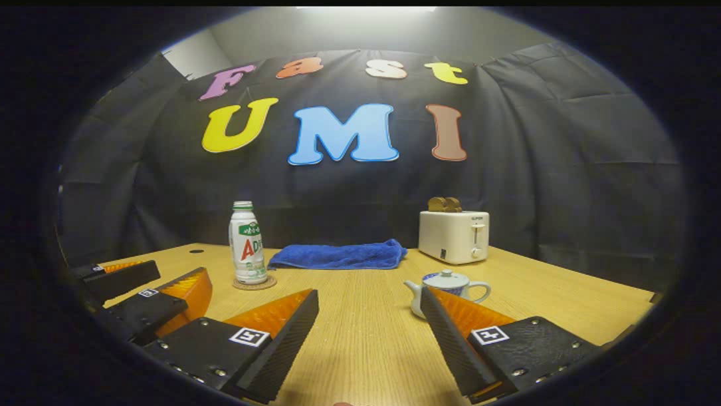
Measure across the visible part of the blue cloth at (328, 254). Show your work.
Actual size ≈ 34.3 cm
Edges: (274, 255), (405, 253)
Size in the image = √((405 − 274)² + (255 − 253)²) = 131 px
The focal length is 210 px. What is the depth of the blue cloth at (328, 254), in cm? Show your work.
Distance from the camera = focal length × actual size ÷ size in the image = 210 × 34.3 ÷ 131 = 55.0 cm
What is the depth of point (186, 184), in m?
0.647
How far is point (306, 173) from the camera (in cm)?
67.8
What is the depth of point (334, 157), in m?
0.672
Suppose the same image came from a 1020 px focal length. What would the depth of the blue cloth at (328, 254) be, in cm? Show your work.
Distance from the camera = focal length × actual size ÷ size in the image = 1020 × 34.3 ÷ 131 = 267.1 cm
